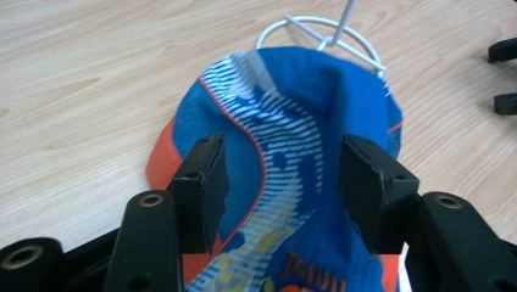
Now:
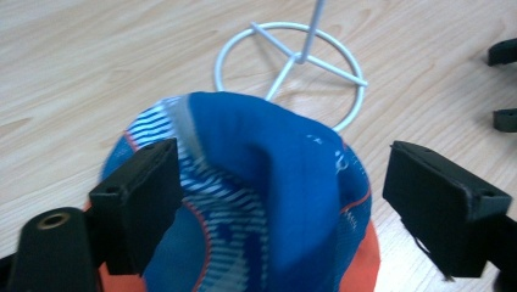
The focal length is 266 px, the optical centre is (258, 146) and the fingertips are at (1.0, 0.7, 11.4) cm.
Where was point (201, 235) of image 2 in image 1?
[259, 163]
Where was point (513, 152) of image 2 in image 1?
[512, 132]
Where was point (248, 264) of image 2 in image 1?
[301, 182]
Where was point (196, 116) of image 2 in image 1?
[267, 60]
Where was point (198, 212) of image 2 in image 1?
[257, 144]
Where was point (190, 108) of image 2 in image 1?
[261, 56]
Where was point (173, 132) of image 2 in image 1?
[241, 78]
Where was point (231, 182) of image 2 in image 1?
[293, 112]
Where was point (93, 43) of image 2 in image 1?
[149, 23]
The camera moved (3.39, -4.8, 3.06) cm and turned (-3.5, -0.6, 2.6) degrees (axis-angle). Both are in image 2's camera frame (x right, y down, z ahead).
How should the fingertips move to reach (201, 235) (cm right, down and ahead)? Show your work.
Match in image 1: (259, 163)
Lens distortion: small
Without the rotation = (259, 163) rotated by (3.5, 0.6, -2.6) degrees = (262, 147)
Shift in y = 147 − 235 = -88 px
Pixels from centre = 147 − 146 = 1 px
Depth = (focal length × move down − pixels from centre × move ahead) / shift = (266 × (-4.8) − 1 × 3.06) / (-88) = (-1276.8 − 3.06) / (-88) = -1279.86 / (-88) = 14.5 cm
Right of the camera = (x − centre x) × depth / focal length = (201 − 258) × 14.5 / 266 = -3.1 cm
Down from the camera = (y − centre y) × depth / focal length = (235 − 146) × 14.5 / 266 = 4.9 cm
From the fingertips = (right, down, depth) − fingertips = (-3.1, 4.9, 14.5) − (1.0, 0.7, 11.4) = (-4.1, 4.2, 3.1) cm
Between the fingers? no
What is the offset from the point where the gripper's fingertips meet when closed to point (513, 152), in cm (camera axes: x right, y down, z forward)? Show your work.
Match in image 1: (512, 132)
Lens distortion: small
Without the rotation = (512, 132) rotated by (3.5, 0.6, -2.6) degrees = (518, 104)
Shift in y = 104 − 152 = -48 px
Pixels from centre = 104 − 146 = -42 px
Depth = (focal length × move down − pixels from centre × move ahead) / shift = (266 × (-4.8) − (-42) × 3.06) / (-48) = (-1276.8 − (-128.52)) / (-48) = -1148.28 / (-48) = 23.9 cm
Right of the camera ≈ 23.2 cm
Down from the camera ≈ 0.6 cm
From the fingertips = (right, down, depth) − fingertips = (23.2, 0.6, 23.9) − (1.0, 0.7, 11.4) = (22.2, -0.1, 12.5) cm
Between the fingers? no
